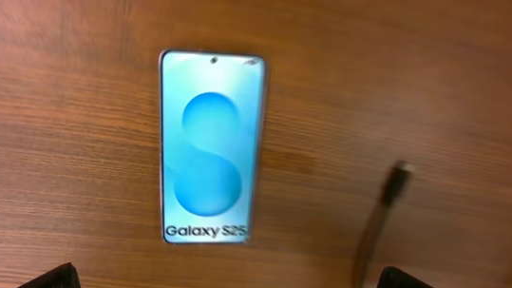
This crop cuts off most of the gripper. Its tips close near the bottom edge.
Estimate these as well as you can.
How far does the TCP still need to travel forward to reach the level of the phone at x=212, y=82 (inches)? 5.4
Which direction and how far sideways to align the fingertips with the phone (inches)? 0.5 to the left
